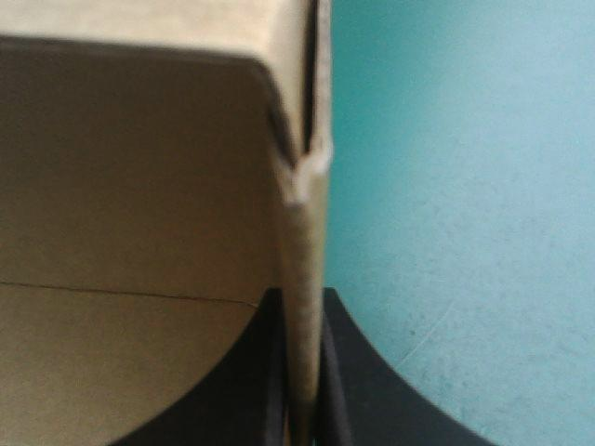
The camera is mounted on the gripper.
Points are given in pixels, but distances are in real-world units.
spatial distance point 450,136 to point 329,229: 9 cm.
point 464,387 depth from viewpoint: 20 cm.
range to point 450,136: 27 cm.
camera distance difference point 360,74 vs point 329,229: 6 cm.
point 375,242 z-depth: 25 cm.
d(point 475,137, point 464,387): 14 cm.
